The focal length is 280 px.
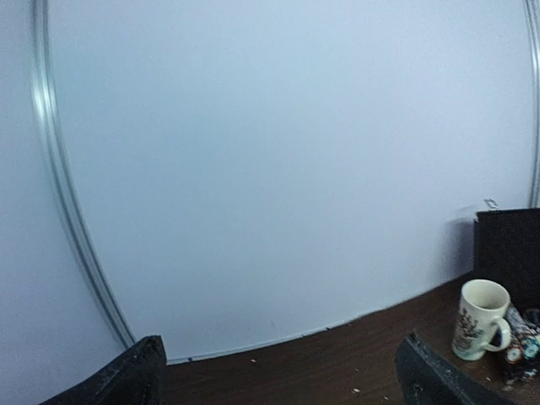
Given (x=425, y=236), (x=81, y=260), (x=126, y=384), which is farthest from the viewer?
(x=425, y=236)

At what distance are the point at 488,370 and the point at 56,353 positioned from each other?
2.309 ft

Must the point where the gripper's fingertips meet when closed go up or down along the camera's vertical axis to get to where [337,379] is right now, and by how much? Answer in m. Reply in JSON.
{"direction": "down", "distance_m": 0.255}

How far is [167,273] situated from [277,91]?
0.371m

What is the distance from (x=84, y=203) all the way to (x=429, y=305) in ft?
2.460

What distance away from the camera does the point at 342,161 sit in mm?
494

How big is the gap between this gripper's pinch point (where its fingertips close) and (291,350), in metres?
0.502

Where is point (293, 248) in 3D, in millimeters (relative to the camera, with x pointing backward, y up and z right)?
(-529, -70, 28)

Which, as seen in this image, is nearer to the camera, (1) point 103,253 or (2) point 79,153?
(2) point 79,153

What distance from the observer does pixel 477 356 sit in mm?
400

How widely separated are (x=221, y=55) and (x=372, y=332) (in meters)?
0.601

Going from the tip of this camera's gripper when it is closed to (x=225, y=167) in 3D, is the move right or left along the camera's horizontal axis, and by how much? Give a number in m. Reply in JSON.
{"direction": "left", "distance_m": 0.086}

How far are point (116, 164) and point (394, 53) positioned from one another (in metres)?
0.530

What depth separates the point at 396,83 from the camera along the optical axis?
469mm

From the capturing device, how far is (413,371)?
7.8 cm

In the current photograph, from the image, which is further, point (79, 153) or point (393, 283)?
point (393, 283)

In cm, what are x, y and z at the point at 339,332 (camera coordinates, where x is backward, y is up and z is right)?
(-56.4, -26.2, 13.2)

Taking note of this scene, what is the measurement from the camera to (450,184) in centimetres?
57.0

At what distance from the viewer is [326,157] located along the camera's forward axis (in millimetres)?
485

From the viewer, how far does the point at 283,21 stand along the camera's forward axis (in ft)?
1.293

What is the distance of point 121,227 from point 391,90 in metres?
0.545

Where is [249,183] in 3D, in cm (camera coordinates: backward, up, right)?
(-46.8, 4.5, -4.8)

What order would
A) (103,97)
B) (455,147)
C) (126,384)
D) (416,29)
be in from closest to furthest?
(126,384), (103,97), (416,29), (455,147)

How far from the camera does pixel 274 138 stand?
0.454 m

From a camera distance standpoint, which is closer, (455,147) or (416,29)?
(416,29)

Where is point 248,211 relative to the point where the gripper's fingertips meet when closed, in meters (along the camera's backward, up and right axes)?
(-0.391, 0.052, -0.052)

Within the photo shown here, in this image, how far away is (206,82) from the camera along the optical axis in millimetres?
401
